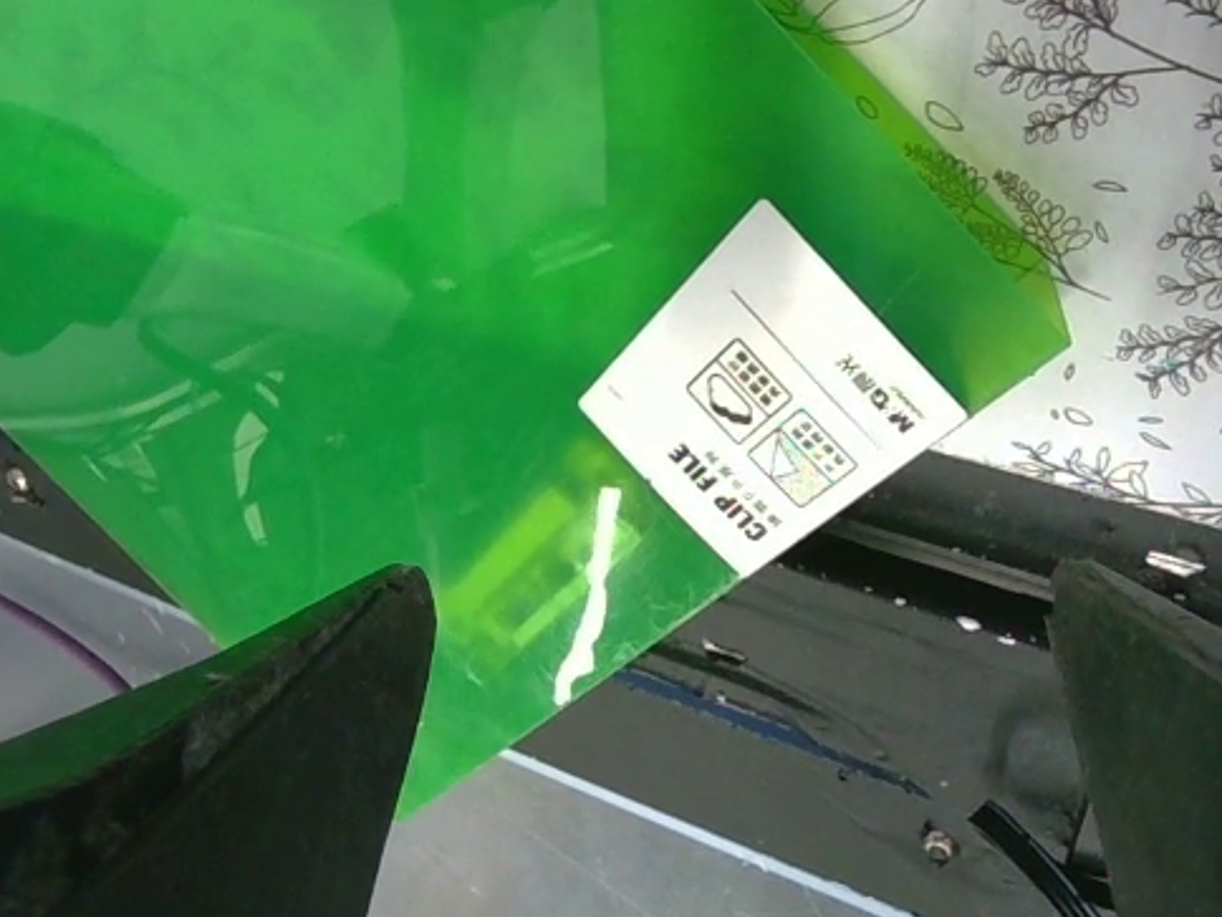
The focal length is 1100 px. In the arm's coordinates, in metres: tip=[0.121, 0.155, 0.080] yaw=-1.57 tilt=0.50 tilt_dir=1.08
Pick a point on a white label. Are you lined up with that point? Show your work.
White label: pixel (761, 402)
Where the gripper would land: (891, 366)
Error right in the image ~ -0.025 m
Error up in the image ~ -0.015 m
Image right, in the arm's axes = (cos(yaw), sin(yaw)) = (cos(-1.57), sin(-1.57)) = (0.001, -1.000)
Image up, in the arm's axes = (-sin(yaw), cos(yaw)) = (1.000, 0.001)
Move = error right * image right + error up * image up = -0.025 * (0.001, -1.000) + (-0.015) * (1.000, 0.001) = (-0.015, 0.025) m
Target = tip + move = (0.121, 0.155) + (-0.015, 0.025) = (0.106, 0.180) m
Length of the move = sqrt((-0.015)**2 + 0.025**2) = 0.029 m
Lined up (within 0.02 m)? 0.029 >= 0.02, so no
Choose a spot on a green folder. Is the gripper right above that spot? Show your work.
Green folder: pixel (359, 99)
Where the gripper would land: (891, 366)
Error right in the image ~ -0.126 m
Error up in the image ~ 0.026 m
Image right, in the arm's axes = (cos(yaw), sin(yaw)) = (cos(-1.57), sin(-1.57)) = (0.001, -1.000)
Image up, in the arm's axes = (-sin(yaw), cos(yaw)) = (1.000, 0.001)
Move = error right * image right + error up * image up = -0.126 * (0.001, -1.000) + 0.026 * (1.000, 0.001) = (0.026, 0.126) m
Target = tip + move = (0.121, 0.155) + (0.026, 0.126) = (0.147, 0.281) m
Length of the move = sqrt(0.026**2 + 0.126**2) = 0.129 m
Lined up (within 0.02 m)? 0.129 >= 0.02, so no
